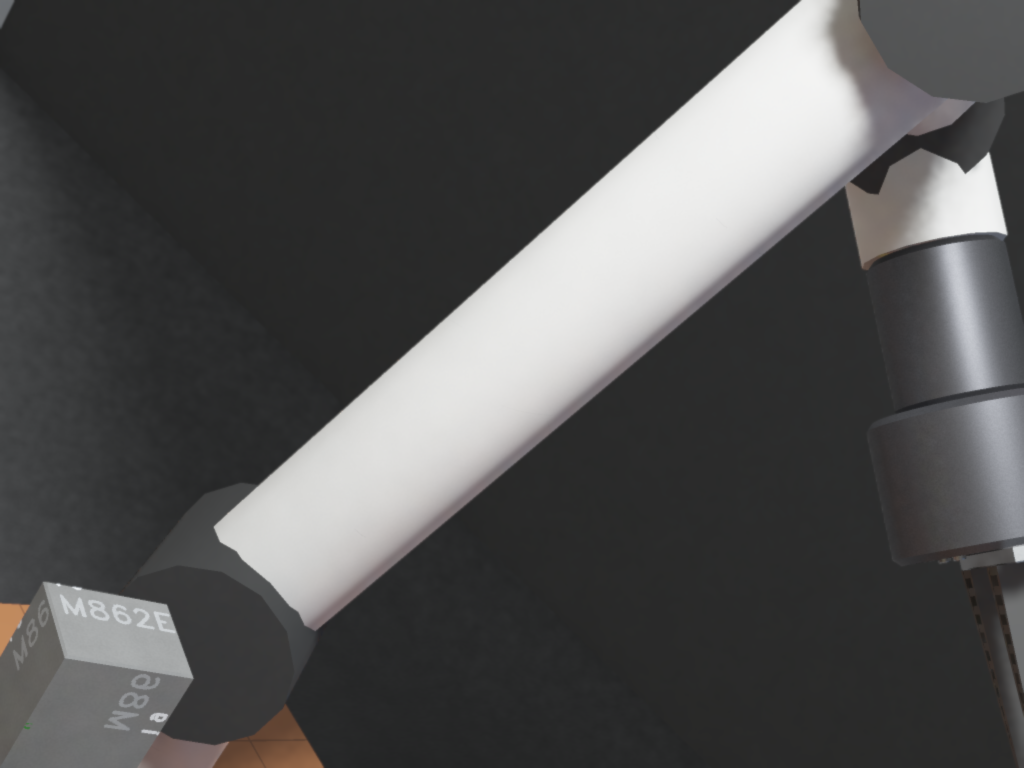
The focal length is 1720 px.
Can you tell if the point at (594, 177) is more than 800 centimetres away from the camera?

Nope

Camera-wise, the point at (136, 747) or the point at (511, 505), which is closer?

The point at (136, 747)

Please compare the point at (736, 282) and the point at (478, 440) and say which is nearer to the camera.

The point at (478, 440)

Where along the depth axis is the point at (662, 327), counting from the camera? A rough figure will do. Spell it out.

Sixty centimetres

